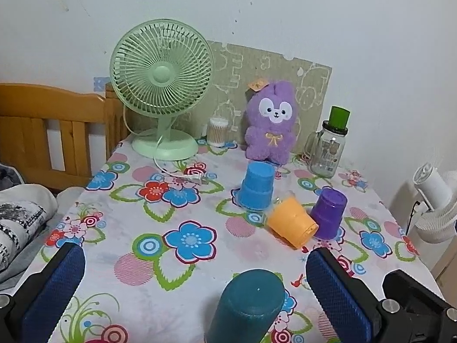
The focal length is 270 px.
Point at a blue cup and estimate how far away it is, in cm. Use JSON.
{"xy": [255, 195], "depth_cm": 48.0}
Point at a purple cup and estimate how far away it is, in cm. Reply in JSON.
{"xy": [327, 213], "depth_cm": 41.8}
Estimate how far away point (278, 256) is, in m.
0.397
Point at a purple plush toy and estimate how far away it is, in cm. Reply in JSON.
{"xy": [272, 108], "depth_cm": 66.4}
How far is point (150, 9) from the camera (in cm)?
62.9
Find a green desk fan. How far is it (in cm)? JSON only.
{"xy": [160, 68], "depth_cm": 49.8}
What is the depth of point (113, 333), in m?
0.255
